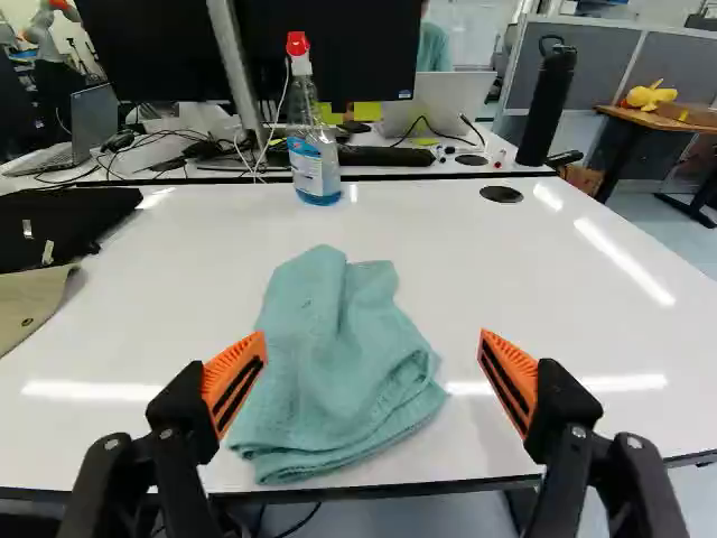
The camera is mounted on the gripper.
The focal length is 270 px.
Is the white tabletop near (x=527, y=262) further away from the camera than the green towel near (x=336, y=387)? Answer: yep
